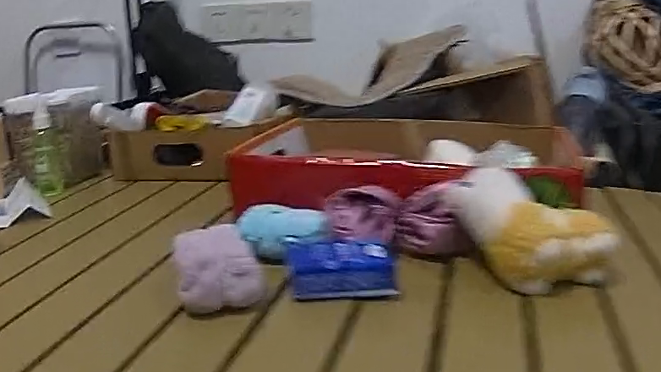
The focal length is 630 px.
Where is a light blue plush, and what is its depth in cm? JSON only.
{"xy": [268, 225], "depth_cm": 49.7}
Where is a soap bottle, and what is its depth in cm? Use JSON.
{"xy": [47, 164], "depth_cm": 74.8}
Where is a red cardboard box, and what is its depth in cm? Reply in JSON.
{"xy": [296, 164], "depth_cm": 55.9}
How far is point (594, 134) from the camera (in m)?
0.819
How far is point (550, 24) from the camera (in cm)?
116.2
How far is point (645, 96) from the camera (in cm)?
99.1
